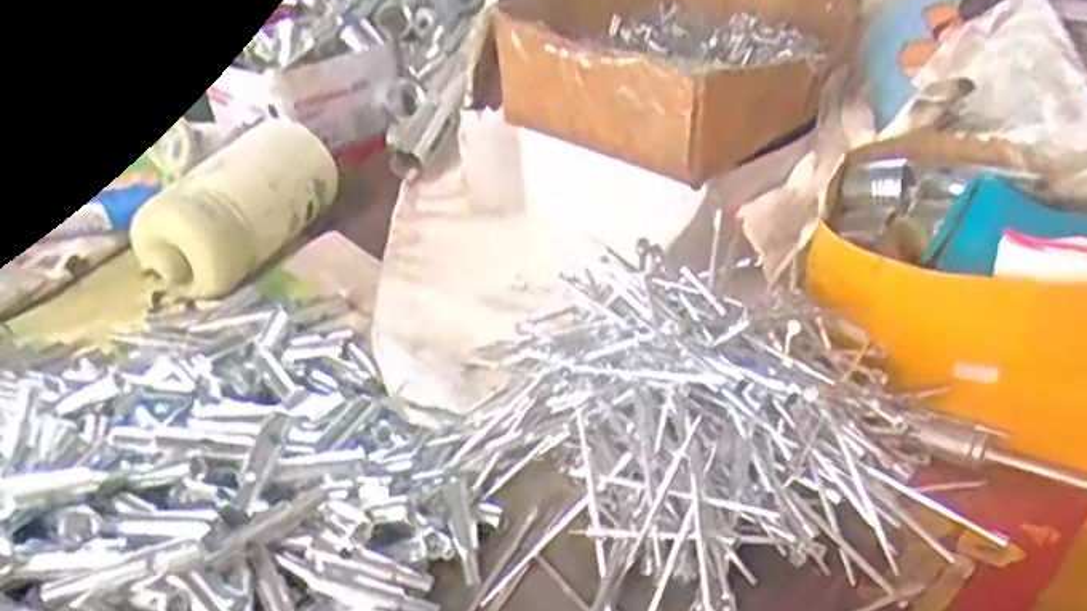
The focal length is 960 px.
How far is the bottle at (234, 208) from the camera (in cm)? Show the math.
Opposite edges: (145, 272), (321, 140)
Actual size ≈ 13.9 cm
Size in pixels = √((321 - 145)² + (272 - 140)²) = 220 px
Depth = focal length × actual size / size in pixels = 960 × 13.9 / 220 = 60.7 cm
